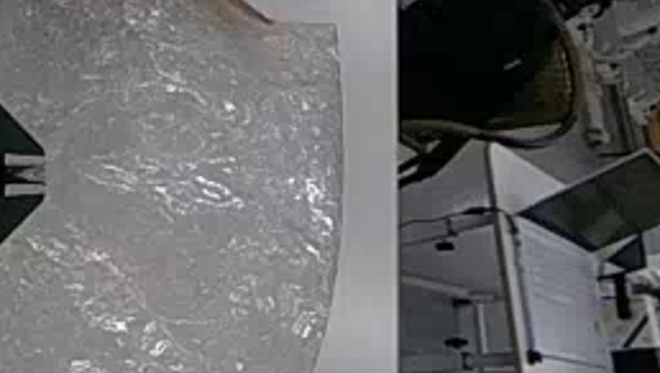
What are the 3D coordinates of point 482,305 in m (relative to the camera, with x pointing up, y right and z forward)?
(-0.474, 0.598, 2.311)

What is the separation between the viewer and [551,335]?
1019mm

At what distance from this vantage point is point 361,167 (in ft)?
1.757

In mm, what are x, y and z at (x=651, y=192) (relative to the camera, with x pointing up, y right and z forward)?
(-10, 558, 1040)

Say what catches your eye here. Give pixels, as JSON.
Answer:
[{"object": "bubble wrap", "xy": [190, 251]}]

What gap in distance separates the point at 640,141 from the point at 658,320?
182.07 inches

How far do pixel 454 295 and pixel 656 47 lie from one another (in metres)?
3.521

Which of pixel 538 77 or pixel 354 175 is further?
pixel 538 77

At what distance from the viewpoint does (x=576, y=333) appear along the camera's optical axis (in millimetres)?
1108

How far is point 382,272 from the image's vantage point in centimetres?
52.1

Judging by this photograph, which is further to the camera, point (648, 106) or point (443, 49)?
point (648, 106)

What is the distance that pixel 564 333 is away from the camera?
42.03 inches

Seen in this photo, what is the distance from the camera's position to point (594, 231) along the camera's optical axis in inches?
45.36

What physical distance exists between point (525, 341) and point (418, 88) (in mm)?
674

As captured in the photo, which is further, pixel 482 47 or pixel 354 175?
pixel 482 47

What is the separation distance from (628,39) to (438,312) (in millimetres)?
3539

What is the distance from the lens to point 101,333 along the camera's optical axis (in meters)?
0.295

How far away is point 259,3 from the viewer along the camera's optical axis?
48.3 centimetres
